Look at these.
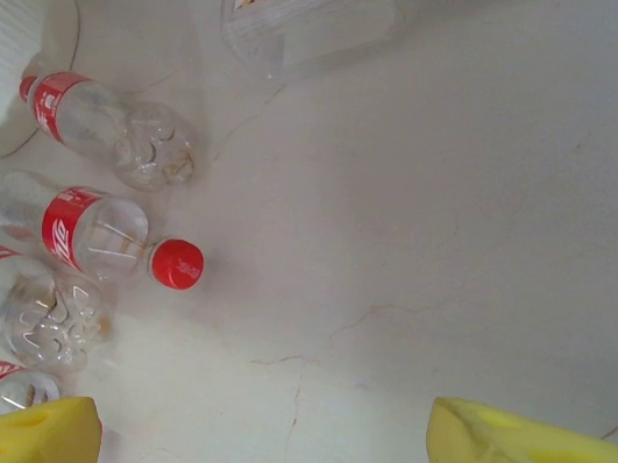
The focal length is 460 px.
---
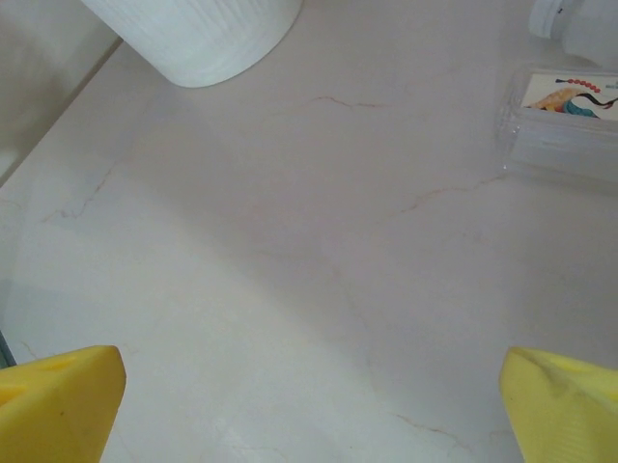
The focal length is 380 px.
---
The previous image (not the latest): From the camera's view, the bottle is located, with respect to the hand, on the left.
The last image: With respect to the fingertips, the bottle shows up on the right side of the frame.
